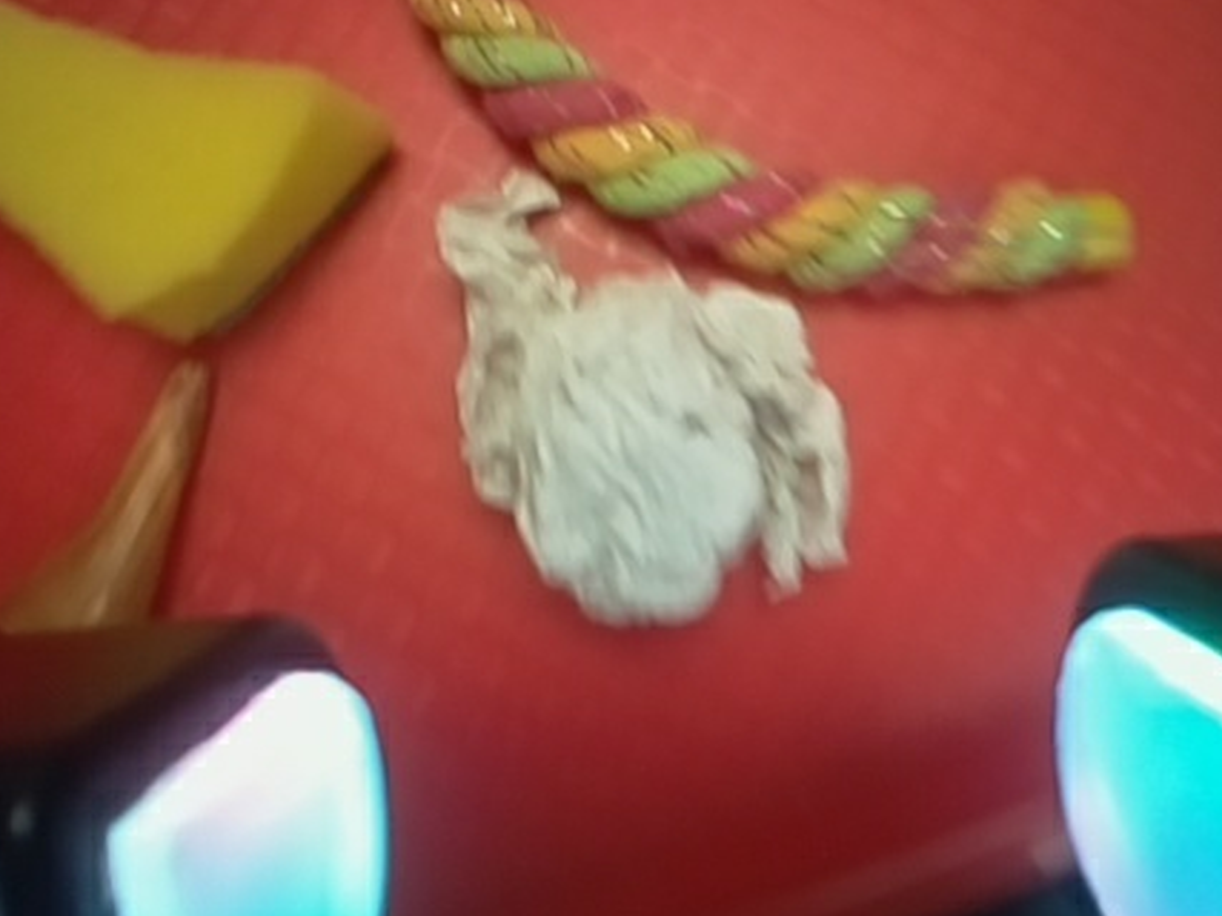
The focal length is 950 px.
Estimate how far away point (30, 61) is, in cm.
12.3
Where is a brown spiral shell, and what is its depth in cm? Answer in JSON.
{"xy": [121, 516], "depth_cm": 13.7}
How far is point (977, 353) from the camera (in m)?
0.165
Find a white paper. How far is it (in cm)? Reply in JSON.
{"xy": [642, 427], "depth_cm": 11.7}
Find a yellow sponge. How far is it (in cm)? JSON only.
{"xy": [133, 158], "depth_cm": 12.4}
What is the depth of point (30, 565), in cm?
14.2
